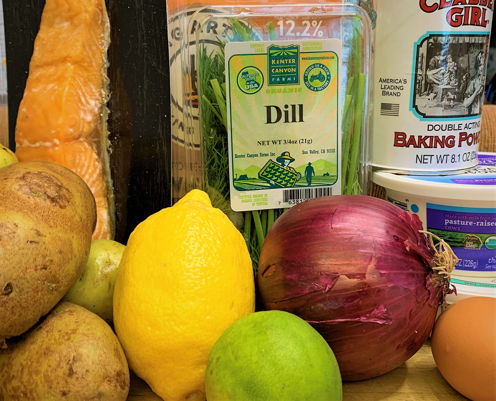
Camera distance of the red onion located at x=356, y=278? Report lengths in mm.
278mm
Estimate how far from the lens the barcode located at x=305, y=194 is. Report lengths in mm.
354mm
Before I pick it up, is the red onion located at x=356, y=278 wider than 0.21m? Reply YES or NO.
NO
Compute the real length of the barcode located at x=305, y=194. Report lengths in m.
0.029m
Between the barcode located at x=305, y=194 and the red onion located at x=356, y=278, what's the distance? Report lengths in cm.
8.7cm
